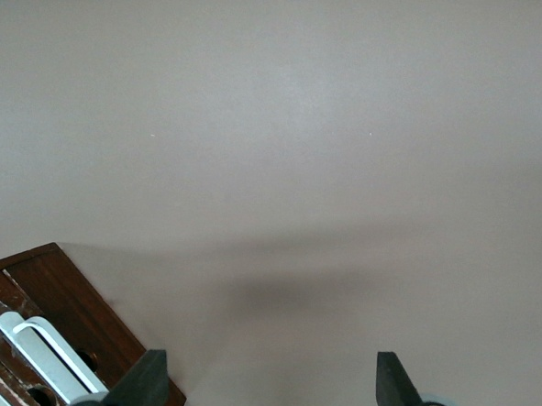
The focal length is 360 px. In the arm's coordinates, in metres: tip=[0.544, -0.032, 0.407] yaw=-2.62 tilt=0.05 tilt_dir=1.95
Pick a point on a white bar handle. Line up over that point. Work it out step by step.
White bar handle: pixel (50, 357)
Where the gripper would land: (288, 202)
Error right in the picture ≈ -0.293 m
Error up in the picture ≈ -0.165 m
Picture right, in the arm's axes = (cos(yaw), sin(yaw)) = (cos(-2.62), sin(-2.62)) = (-0.867, -0.498)
Picture up, in the arm's axes = (-sin(yaw), cos(yaw)) = (0.498, -0.867)
Move = error right · picture right + error up · picture up = -0.293 · (-0.867, -0.498) + (-0.165) · (0.498, -0.867) = (0.172, 0.289) m
Goal = tip + move = (0.544, -0.032) + (0.172, 0.289) = (0.716, 0.257) m
Length of the move = √(0.172² + 0.289²) = 0.336 m
Lined up before moving (within 0.02 m)? 0.336 ≥ 0.02, so no
